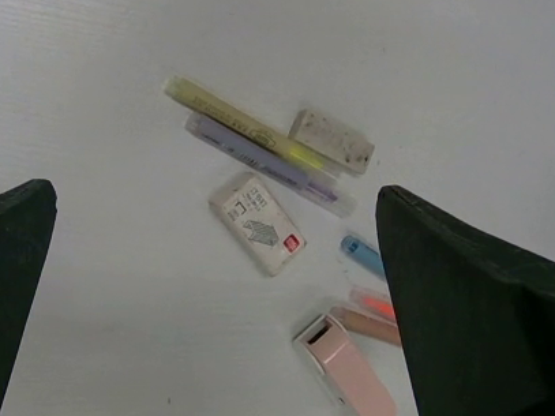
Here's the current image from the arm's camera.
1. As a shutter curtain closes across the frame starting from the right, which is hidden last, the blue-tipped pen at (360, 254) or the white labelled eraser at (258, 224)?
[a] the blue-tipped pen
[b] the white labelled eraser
[b]
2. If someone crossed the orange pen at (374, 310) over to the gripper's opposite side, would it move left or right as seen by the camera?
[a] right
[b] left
[b]
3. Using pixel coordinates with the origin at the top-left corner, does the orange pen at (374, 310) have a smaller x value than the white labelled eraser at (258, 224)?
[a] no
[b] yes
[a]
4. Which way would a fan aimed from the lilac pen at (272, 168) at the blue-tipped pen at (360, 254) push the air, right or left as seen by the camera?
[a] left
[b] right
[b]
